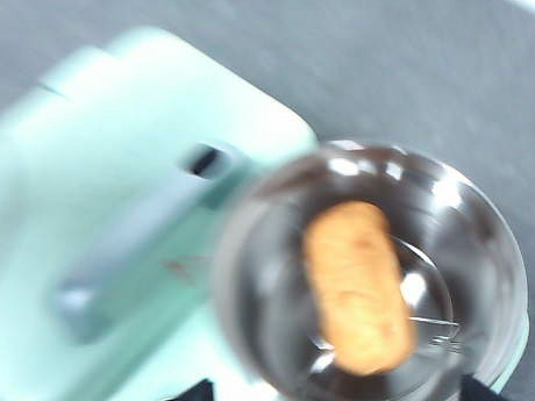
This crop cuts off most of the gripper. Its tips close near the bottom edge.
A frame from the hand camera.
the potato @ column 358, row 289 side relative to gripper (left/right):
right
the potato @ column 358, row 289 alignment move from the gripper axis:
right 1.1 centimeters / down 2.8 centimeters
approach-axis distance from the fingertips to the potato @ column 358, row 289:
12.7 centimeters
